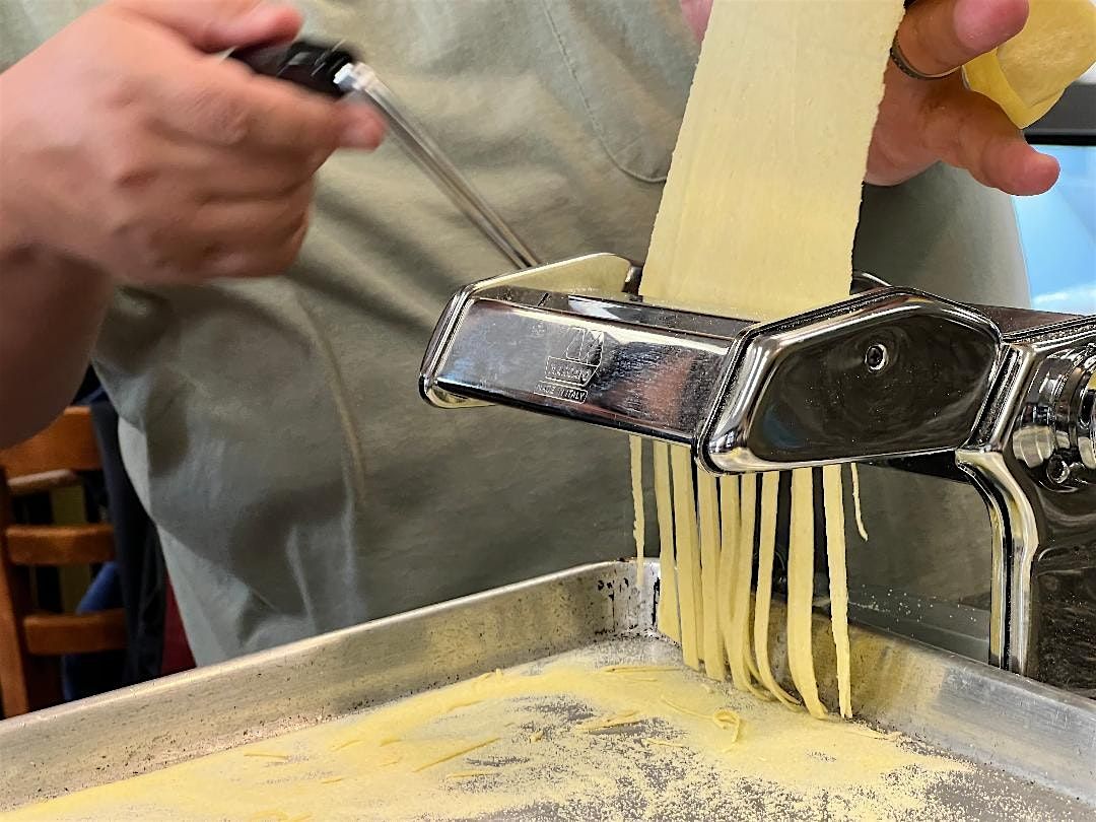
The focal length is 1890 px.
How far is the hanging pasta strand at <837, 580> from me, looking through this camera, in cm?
Depth: 69.7 centimeters.
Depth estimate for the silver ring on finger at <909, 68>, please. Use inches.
Depth: 29.1 inches.
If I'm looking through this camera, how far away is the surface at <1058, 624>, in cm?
Looks like 66.7 centimeters.
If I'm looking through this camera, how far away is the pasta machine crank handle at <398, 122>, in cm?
That's 64.4 centimeters.
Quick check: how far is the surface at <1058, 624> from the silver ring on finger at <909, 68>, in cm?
That's roughly 22.4 centimeters.
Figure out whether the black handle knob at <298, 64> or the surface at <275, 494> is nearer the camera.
The black handle knob at <298, 64>, I think.
